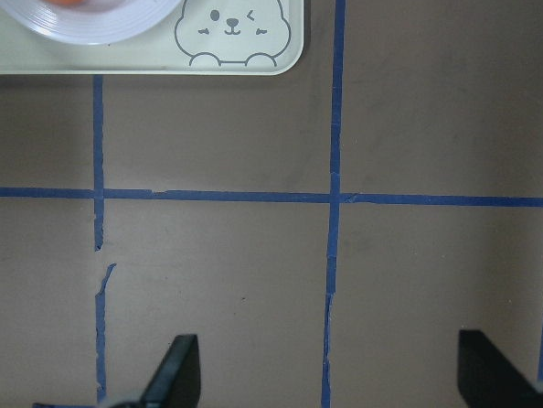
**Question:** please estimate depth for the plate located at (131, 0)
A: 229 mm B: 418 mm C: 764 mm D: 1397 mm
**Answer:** B

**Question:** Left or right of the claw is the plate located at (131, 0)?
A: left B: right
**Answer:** A

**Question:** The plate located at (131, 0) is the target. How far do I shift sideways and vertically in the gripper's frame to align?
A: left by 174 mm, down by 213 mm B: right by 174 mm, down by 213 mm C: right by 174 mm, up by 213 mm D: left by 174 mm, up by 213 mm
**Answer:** D

